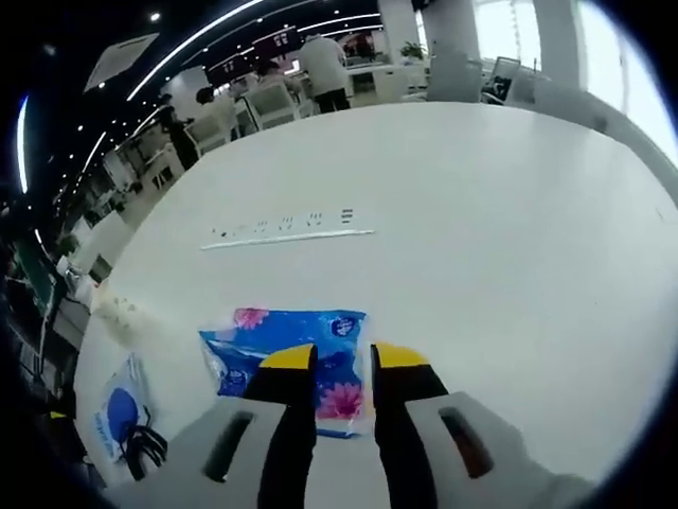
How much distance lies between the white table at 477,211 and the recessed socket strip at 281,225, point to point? 10.0 inches
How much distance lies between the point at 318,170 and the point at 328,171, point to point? 1.0 inches
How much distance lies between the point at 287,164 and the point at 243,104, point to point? 128.4 inches
